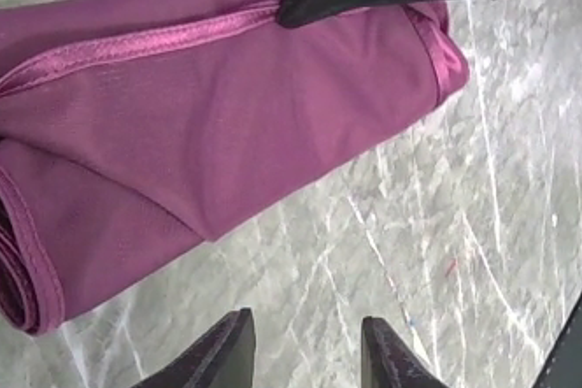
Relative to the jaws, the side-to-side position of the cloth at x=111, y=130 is 6.7 cm left.
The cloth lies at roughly 22.2 cm from the camera.
